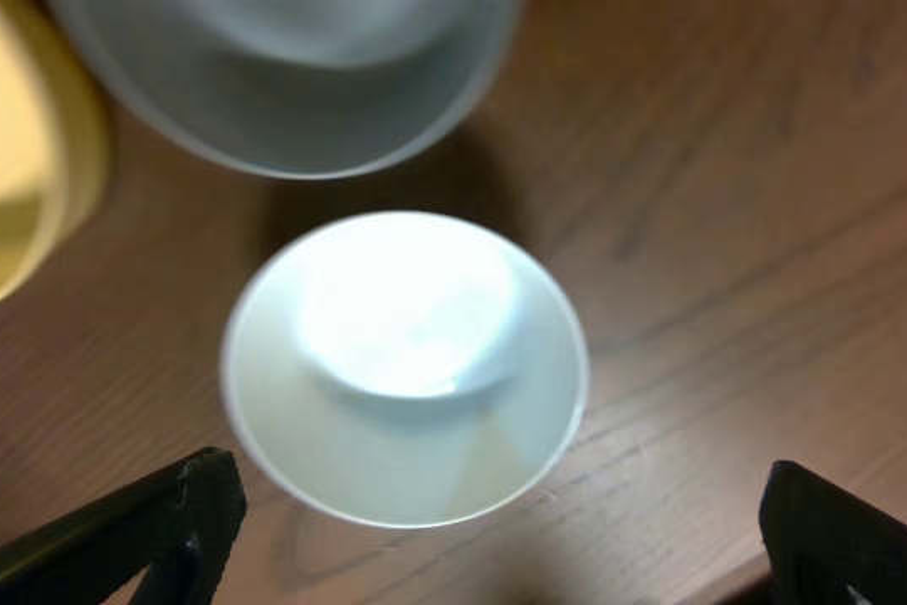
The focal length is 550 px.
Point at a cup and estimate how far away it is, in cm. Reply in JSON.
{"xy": [403, 370], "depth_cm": 22.9}
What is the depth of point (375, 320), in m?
0.220
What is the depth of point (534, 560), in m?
0.274
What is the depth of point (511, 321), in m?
0.221
